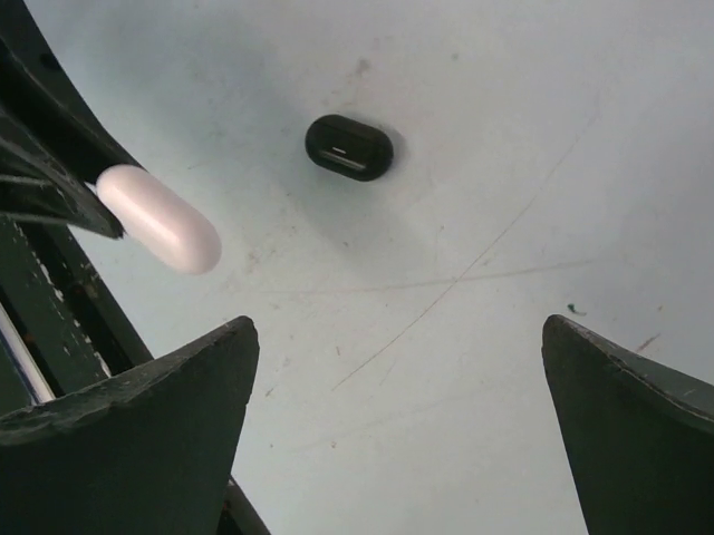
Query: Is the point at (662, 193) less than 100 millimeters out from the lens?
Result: no
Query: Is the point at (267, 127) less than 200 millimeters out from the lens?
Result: no
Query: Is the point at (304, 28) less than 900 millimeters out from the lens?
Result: yes
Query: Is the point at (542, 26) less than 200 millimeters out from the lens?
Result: no
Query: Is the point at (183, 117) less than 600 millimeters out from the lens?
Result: yes
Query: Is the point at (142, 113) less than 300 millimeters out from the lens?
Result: no
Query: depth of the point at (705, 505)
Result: That's 65 millimeters.
